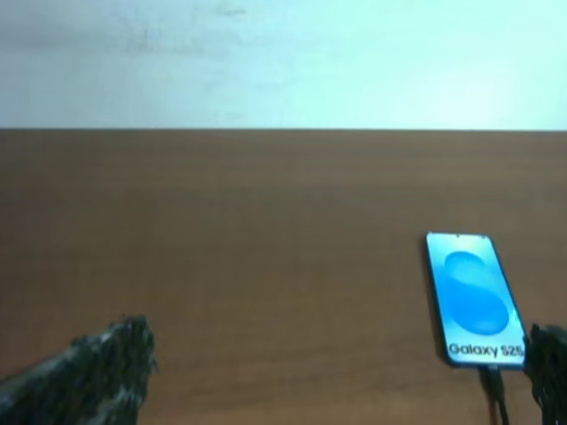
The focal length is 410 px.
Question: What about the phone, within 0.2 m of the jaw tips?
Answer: no

